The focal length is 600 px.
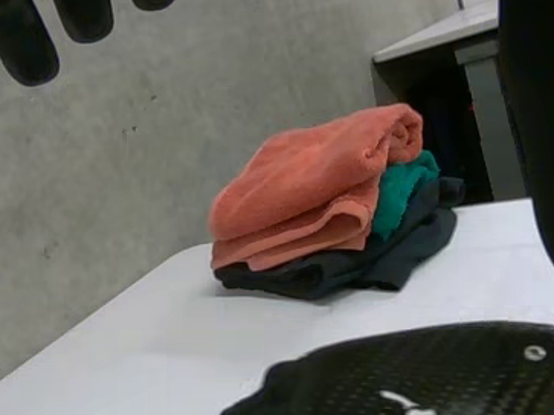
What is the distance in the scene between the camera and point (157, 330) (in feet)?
2.223

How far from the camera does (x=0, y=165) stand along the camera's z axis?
0.737 metres

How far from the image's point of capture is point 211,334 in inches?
24.13

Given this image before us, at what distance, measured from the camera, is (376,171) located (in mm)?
555

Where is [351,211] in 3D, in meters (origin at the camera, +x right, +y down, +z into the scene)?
(0.068, 0.004, 0.550)

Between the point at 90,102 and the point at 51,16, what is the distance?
129 millimetres

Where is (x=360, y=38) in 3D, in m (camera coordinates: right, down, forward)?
(0.237, -0.477, 1.704)

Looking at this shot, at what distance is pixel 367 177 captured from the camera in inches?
21.90

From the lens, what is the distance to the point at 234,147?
1145 mm

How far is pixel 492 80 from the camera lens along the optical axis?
160.4cm

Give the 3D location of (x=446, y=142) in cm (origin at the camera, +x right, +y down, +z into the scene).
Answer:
(53.7, -20.6, 191.5)

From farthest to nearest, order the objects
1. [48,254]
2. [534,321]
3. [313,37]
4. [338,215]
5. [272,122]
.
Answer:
[313,37]
[272,122]
[48,254]
[338,215]
[534,321]

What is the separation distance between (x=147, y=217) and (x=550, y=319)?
63.8 centimetres

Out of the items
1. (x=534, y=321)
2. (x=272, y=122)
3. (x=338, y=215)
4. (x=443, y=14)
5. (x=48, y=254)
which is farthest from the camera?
(x=443, y=14)

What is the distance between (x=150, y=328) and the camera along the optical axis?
2.265 feet

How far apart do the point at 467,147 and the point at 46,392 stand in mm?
1583

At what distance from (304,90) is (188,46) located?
0.392 meters

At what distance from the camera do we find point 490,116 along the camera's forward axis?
1.640 meters

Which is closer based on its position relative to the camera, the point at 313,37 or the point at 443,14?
the point at 313,37

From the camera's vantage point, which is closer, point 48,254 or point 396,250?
point 396,250

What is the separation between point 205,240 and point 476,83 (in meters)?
0.972

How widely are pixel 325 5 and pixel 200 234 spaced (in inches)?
31.71

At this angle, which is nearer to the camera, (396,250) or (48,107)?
(396,250)
